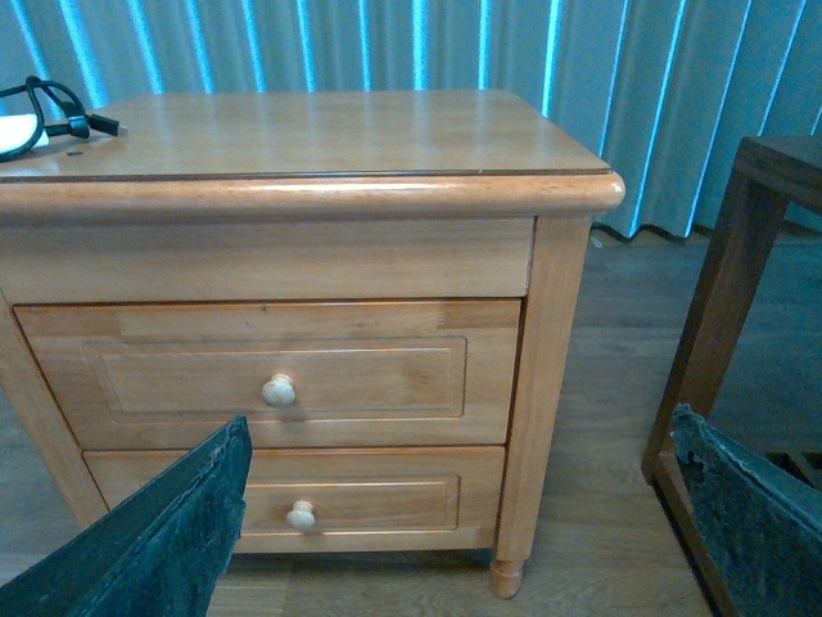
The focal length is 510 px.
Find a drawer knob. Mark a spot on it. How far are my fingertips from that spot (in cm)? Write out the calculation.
Where the fingertips would meet: pixel (452, 429), depth ≈ 10.0 cm
Drawer knob: pixel (278, 392), depth ≈ 38.6 cm
Ahead = object depth − fingertip depth = 38.6 − 10.0 = 28.6 cm
Right of the fingertips ≈ -10.9 cm
Down from the fingertips ≈ 3.7 cm
Total distance = √(ahead² + right² + down²) = √(28.6² + (-10.9)² + 3.7²) = 30.8 cm
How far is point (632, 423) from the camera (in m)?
0.84
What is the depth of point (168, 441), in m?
0.43
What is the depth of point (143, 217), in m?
0.32
